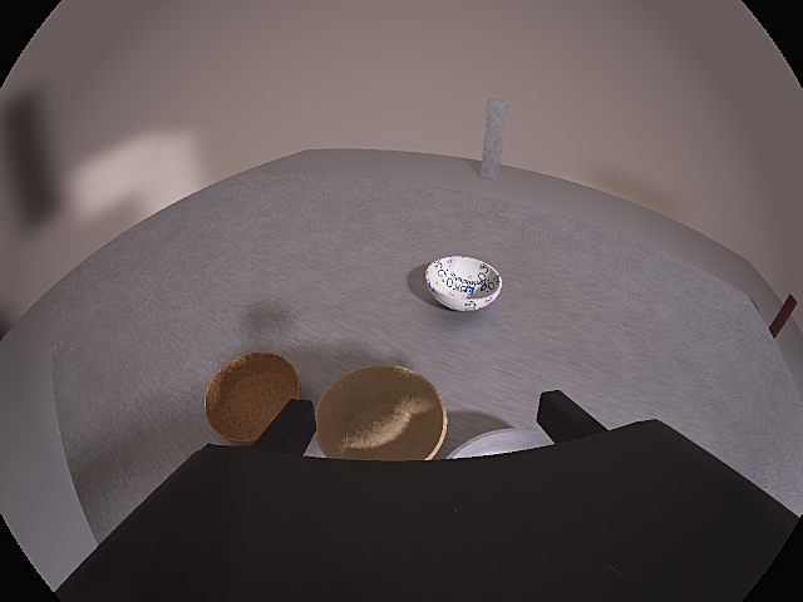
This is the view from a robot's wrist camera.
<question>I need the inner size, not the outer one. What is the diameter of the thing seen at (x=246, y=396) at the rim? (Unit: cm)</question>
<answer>8.7 cm</answer>
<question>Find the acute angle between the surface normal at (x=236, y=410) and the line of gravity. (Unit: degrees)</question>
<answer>0 deg</answer>
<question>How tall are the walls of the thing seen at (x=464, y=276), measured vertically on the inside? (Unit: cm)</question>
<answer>3.1 cm</answer>
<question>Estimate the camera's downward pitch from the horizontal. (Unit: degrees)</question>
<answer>40 deg</answer>
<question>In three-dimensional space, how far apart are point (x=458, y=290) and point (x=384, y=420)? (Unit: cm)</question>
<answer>18.8 cm</answer>
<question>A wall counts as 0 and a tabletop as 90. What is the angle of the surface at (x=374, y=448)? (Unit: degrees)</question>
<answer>90 deg</answer>
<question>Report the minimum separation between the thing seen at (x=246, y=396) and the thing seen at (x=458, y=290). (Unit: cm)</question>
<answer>15.6 cm</answer>
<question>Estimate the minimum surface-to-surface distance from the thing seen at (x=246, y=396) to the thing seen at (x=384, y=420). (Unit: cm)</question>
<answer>2.6 cm</answer>
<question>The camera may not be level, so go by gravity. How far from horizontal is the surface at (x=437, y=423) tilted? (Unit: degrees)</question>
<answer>64 deg</answer>
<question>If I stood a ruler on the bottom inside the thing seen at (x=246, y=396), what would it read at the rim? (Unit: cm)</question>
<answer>2.1 cm</answer>
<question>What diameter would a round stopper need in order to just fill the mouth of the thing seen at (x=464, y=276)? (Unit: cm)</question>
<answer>8.1 cm</answer>
